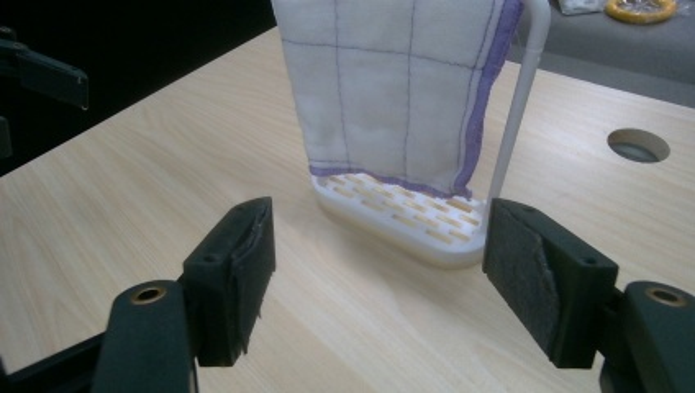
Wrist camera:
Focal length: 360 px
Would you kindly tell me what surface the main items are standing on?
They are on a light wood-grain tabletop.
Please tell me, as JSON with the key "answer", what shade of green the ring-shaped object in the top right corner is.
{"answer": "The ring-shaped object is not green; it is yellow."}
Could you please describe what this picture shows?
A white cloth with purple edging hangs on a white plastic rack, with the dark jaws of a gripper in the foreground.
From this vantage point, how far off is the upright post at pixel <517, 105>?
18.3 centimetres
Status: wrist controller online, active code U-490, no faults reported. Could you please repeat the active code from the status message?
The code is U-490.
